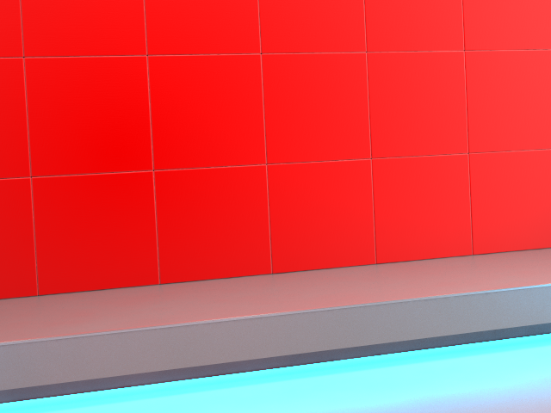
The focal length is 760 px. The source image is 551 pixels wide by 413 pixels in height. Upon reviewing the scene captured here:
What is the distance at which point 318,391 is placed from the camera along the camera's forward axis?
2.62 m

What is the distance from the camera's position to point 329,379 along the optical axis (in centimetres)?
273

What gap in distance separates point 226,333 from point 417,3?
186 cm

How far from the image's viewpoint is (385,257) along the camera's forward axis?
11.8ft

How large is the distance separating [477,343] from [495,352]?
0.14 metres

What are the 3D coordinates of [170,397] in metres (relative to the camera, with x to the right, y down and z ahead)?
(-0.35, 0.65, 2.65)

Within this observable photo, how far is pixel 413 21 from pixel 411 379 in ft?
5.68

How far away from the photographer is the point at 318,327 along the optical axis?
8.95ft

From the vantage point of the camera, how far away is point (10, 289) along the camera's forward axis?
329cm

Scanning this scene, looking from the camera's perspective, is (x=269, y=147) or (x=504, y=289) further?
(x=269, y=147)

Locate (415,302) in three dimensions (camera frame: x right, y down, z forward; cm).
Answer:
(51, 35, 280)

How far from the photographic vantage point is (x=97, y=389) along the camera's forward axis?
2.79 m

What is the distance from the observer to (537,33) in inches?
145

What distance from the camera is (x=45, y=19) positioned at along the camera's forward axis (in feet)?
10.6

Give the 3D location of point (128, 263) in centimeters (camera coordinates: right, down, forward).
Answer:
(-63, 25, 337)

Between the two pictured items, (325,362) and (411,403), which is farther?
(325,362)

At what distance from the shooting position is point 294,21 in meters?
3.44

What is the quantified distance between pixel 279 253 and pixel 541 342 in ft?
3.93

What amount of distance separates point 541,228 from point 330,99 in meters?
1.27

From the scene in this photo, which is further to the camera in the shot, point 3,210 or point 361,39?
point 361,39

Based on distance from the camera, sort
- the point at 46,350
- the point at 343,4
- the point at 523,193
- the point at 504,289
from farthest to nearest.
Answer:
the point at 523,193, the point at 343,4, the point at 504,289, the point at 46,350

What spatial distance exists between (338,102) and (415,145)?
1.41ft

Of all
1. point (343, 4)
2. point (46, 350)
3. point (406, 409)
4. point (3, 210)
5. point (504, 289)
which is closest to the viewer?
point (406, 409)
